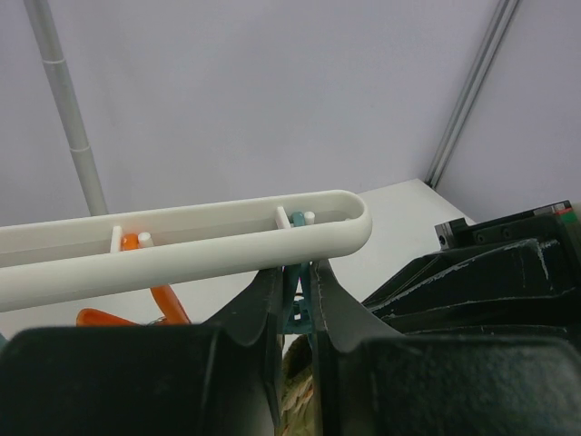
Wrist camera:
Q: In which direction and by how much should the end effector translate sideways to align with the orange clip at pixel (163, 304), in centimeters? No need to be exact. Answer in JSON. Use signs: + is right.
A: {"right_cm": -5}
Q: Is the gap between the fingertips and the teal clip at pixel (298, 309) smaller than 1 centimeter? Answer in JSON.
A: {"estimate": false}
